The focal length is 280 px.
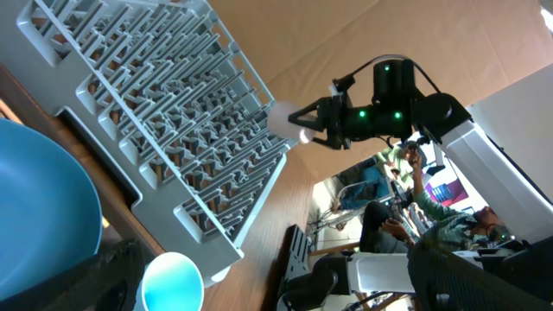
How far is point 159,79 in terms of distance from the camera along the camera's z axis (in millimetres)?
538

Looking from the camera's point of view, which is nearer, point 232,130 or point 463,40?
point 232,130

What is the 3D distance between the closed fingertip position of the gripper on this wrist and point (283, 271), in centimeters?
52.8

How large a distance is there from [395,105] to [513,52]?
0.569 m

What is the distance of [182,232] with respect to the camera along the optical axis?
385mm

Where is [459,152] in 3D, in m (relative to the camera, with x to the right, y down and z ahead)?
(0.278, -0.005, 0.429)

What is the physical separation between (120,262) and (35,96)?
387 mm

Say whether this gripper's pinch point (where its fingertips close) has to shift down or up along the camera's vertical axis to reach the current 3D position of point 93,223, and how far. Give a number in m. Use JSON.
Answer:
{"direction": "down", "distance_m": 0.039}

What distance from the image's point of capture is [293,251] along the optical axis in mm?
638

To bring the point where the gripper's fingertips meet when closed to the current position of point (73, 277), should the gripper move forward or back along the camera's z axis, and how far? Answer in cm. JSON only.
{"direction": "back", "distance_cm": 2.9}

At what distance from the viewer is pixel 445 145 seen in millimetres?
436

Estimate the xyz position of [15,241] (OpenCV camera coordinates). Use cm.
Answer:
(-25.5, 8.3, 26.9)

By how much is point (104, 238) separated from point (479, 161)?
1.733 ft

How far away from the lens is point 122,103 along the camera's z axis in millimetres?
334

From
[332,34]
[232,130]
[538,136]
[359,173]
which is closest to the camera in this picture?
[232,130]

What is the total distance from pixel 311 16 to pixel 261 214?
600mm

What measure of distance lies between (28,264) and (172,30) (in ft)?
1.815

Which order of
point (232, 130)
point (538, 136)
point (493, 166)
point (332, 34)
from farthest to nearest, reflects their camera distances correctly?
1. point (538, 136)
2. point (332, 34)
3. point (232, 130)
4. point (493, 166)

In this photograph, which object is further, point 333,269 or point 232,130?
point 232,130

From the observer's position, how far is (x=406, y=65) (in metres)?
0.475

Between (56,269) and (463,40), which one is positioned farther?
(463,40)

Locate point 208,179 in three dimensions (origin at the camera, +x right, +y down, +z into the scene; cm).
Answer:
(-13.1, 4.4, 52.6)

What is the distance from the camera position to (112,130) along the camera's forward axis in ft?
1.160

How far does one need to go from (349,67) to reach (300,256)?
578 millimetres

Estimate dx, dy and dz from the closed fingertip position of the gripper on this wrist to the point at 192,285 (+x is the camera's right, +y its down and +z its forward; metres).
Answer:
(-0.099, 0.117, 0.229)

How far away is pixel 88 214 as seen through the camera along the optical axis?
0.302 m

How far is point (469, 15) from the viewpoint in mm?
756
